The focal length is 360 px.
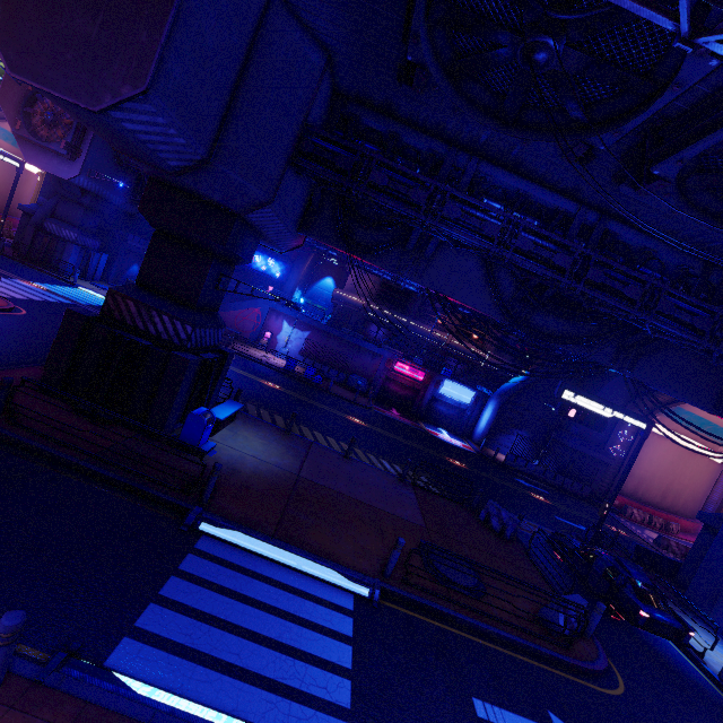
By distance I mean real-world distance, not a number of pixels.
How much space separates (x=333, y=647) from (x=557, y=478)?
96.5 feet

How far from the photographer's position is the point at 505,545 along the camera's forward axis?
14.4 meters

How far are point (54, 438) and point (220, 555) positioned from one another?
5226 mm

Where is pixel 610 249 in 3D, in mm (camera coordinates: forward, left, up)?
(14234, -9808, 4426)

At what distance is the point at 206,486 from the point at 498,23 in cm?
1182

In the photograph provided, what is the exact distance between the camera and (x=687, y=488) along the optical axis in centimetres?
3447

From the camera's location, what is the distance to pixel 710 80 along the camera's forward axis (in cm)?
702

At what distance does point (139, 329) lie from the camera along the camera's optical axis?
38.1ft

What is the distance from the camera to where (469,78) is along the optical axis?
8.52 metres

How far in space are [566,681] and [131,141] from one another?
52.8 ft

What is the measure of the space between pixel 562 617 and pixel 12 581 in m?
12.3

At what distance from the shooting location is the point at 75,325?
11.0m

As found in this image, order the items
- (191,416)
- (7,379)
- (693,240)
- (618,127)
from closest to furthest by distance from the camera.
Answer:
(618,127), (7,379), (191,416), (693,240)

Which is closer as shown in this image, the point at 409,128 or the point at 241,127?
the point at 241,127

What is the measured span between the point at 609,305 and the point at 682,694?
37.1 ft

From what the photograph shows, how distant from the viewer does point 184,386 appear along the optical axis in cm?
1145

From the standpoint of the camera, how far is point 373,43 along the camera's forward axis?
9.62m

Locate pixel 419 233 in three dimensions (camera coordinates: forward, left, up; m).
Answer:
(14.08, -2.27, 4.99)

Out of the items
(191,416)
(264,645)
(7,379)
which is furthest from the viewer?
(191,416)

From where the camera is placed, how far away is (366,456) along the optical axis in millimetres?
18312

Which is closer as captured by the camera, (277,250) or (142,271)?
(142,271)

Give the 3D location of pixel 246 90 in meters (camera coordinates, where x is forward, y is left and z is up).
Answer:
(9.65, 3.06, 7.22)

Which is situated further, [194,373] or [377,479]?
[377,479]
